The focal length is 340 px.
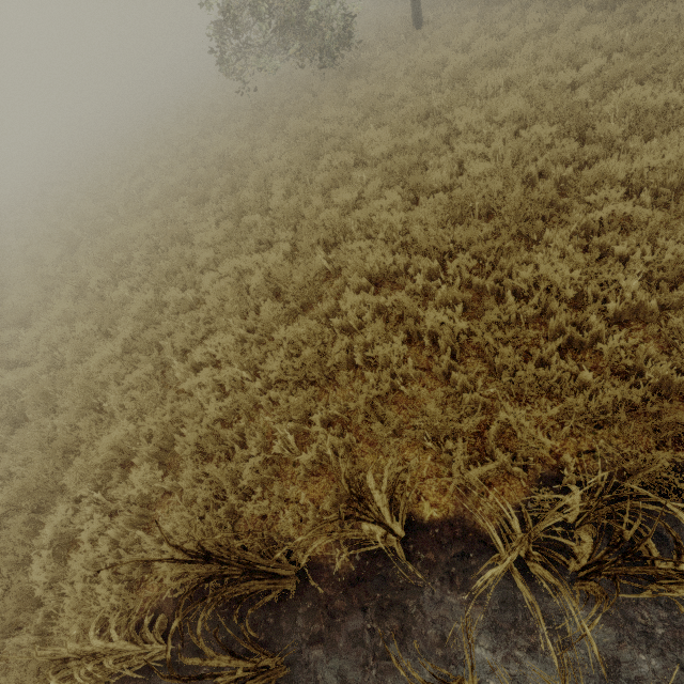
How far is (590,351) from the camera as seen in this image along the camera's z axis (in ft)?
12.9

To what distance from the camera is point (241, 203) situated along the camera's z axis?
9172 mm

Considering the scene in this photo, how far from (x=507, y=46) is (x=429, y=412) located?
38.9 ft

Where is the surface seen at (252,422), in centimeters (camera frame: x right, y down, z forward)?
(-129, 117, 495)

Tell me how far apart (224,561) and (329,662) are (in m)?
1.45

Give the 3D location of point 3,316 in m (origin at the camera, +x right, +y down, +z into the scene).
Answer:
(-9.71, -0.72, 9.81)

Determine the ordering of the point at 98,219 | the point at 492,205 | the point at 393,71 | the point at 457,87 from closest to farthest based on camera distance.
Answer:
1. the point at 492,205
2. the point at 457,87
3. the point at 393,71
4. the point at 98,219

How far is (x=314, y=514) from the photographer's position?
3.77 meters

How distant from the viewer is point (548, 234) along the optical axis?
479 cm

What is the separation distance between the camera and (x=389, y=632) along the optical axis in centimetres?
307

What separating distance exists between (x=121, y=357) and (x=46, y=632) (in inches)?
174

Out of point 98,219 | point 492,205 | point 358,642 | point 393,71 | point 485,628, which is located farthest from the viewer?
point 98,219

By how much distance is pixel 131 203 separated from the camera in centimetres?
1277

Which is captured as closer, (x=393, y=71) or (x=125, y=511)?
(x=125, y=511)

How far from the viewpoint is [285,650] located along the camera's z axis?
3.27 m

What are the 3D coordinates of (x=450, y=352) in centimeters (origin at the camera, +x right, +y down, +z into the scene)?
(145, 14, 456)

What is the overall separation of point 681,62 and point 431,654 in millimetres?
9103

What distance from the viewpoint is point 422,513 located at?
3.53 metres

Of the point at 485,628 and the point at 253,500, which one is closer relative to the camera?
the point at 485,628

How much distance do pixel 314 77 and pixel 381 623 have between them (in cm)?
1882

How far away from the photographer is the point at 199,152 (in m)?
15.7

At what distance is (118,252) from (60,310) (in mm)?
2471

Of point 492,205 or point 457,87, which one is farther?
point 457,87
